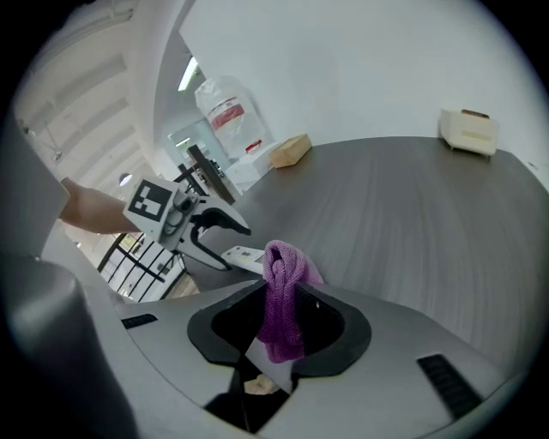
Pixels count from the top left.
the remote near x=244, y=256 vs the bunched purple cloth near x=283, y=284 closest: bunched purple cloth
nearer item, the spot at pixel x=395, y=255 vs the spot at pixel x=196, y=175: spot at pixel x=395, y=255
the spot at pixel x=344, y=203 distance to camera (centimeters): 26
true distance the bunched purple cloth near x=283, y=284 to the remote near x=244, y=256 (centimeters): 15
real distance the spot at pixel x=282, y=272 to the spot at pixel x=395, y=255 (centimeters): 16
